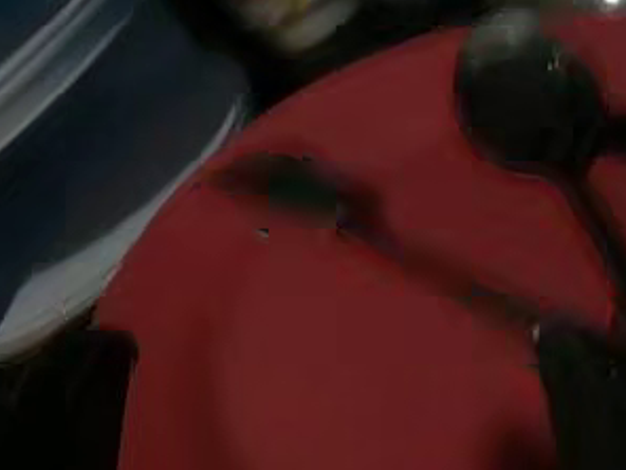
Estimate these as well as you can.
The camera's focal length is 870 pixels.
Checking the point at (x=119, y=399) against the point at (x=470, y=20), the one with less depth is the point at (x=119, y=399).
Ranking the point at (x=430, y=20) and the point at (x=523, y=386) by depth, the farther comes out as the point at (x=430, y=20).
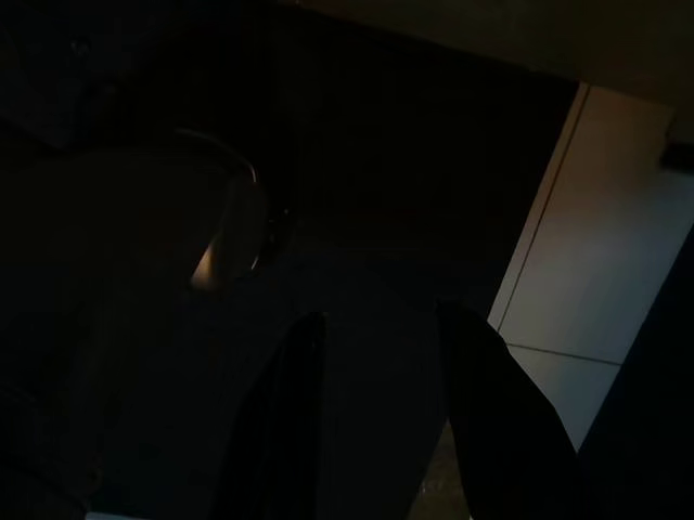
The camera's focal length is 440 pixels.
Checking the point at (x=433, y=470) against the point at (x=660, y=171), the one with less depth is the point at (x=660, y=171).
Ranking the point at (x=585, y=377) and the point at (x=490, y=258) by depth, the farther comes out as the point at (x=585, y=377).
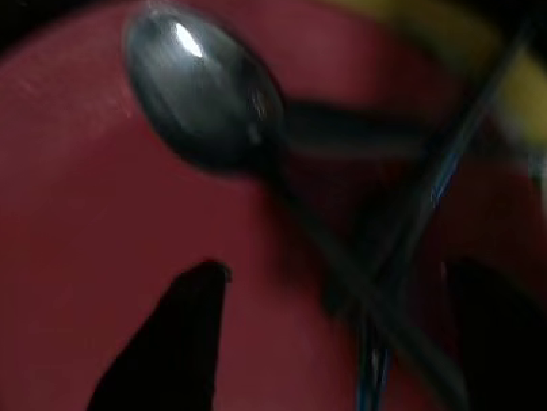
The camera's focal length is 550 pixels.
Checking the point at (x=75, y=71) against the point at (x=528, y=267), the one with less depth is the point at (x=528, y=267).
